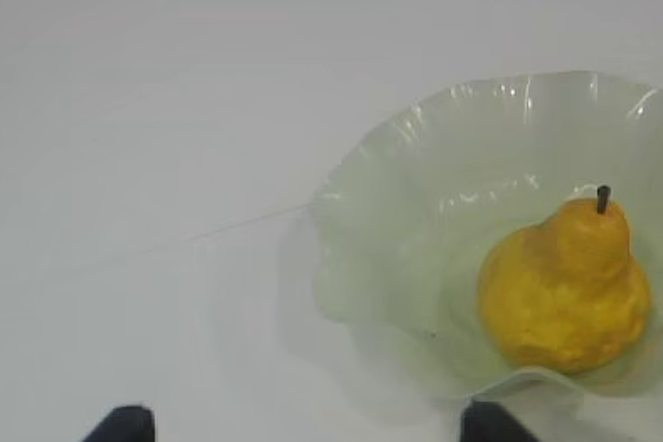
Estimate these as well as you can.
Would you mind estimating how wide the yellow-orange pear is (m)? Answer: I'd put it at 0.071 m.
